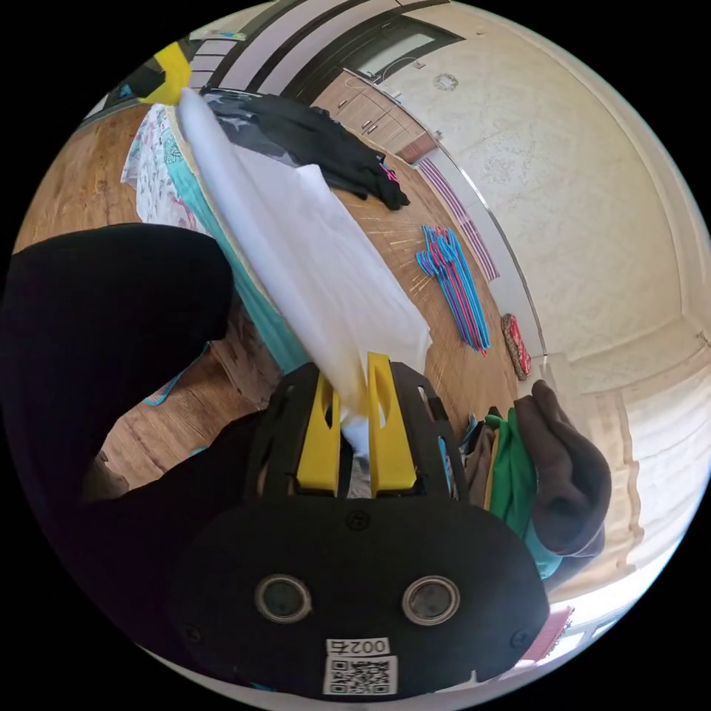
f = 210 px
quick check: the spot at (434, 299) or the spot at (309, 403) closer to cam?

the spot at (309, 403)

What's the depth of the spot at (519, 321) in this frame?

165.0 centimeters

distance camera the spot at (516, 321)

161.3 centimeters

What's the distance to the spot at (508, 430) from the camera position?

28.2 centimeters

Could you figure out which of the spot at (456, 293) and the spot at (491, 252) is farther away?

the spot at (491, 252)

How far is the spot at (516, 321) to the spot at (309, 403)?

219.1 centimeters

